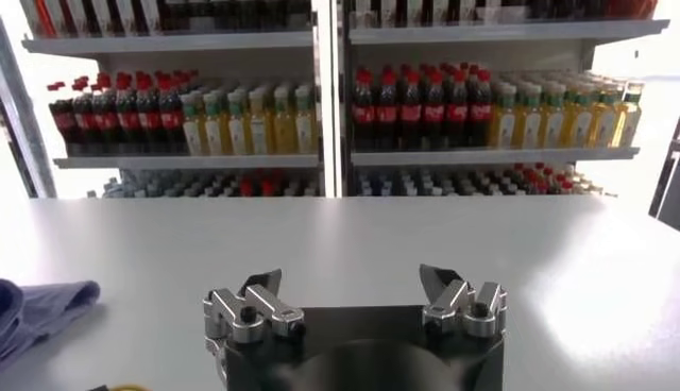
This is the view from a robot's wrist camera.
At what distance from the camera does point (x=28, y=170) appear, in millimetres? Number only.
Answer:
1098
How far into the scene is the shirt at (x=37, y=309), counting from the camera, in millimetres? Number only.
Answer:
337
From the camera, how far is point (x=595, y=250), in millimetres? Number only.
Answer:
431
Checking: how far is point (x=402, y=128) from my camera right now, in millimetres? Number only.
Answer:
1096
